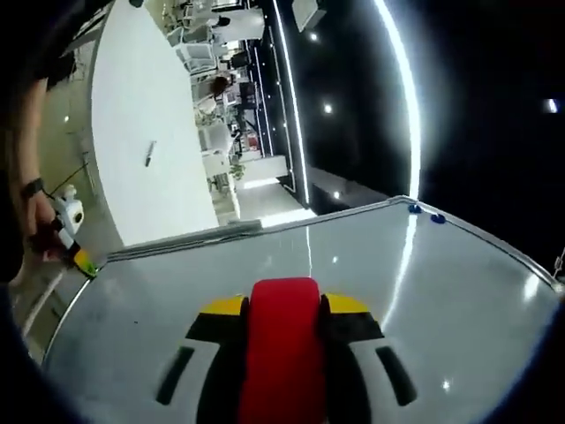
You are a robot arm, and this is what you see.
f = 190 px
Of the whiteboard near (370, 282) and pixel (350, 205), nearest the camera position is the whiteboard near (370, 282).
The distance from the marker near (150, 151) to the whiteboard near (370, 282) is 0.7 meters.
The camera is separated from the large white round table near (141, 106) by 0.4 meters.
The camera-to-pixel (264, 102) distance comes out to 5.8 meters.
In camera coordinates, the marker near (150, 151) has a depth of 0.5 meters.
